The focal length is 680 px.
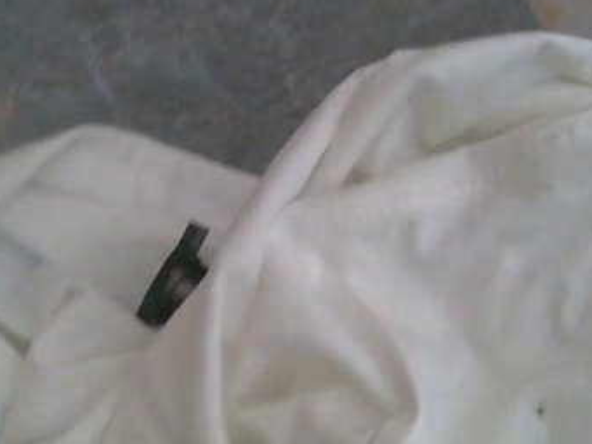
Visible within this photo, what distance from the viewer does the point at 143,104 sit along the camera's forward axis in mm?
385

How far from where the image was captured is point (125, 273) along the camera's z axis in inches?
12.62

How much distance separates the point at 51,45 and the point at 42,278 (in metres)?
0.136

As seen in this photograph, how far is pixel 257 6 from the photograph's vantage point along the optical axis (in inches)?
18.43

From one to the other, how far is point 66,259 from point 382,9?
35.2cm

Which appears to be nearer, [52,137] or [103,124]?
[52,137]

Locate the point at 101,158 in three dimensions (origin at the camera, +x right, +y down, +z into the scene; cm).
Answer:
(-9.9, -3.2, 34.5)

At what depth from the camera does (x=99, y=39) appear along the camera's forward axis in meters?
0.383

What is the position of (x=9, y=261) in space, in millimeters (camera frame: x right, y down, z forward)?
(-129, 18, 301)

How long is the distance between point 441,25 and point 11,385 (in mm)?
465

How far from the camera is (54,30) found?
1.205ft

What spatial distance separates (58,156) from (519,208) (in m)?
0.222

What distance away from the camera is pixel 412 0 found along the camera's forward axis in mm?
581

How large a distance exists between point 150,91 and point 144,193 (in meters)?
0.071

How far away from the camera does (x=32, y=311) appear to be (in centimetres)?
29.4

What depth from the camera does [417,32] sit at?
0.570 m

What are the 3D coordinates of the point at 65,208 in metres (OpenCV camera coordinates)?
(-0.111, -0.006, 0.323)

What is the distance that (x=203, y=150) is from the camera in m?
0.400

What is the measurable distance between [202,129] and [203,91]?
1.06 inches
